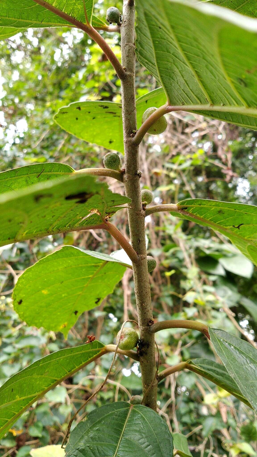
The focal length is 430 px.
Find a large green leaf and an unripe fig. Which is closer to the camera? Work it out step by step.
Large green leaf: pixel (64, 287), depth: about 34.4 cm
Unripe fig: pixel (157, 124), depth: about 27.9 cm
Comparison: 27.9 < 34.4
Closer to the camera: unripe fig
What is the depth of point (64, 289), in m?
0.34
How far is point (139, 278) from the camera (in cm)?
28.4
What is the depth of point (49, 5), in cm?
27.8
